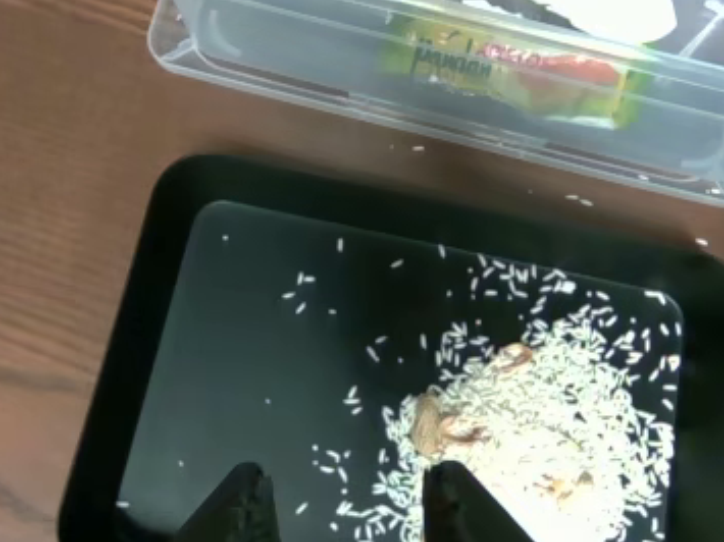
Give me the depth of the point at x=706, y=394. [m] 0.314 metres
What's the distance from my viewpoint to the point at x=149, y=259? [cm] 31.1 centimetres
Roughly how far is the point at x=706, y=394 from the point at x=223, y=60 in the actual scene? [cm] 29.2 centimetres
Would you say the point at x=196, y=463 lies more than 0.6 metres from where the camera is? no
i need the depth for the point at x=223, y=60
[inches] 13.7 inches
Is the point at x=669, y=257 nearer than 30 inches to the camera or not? yes
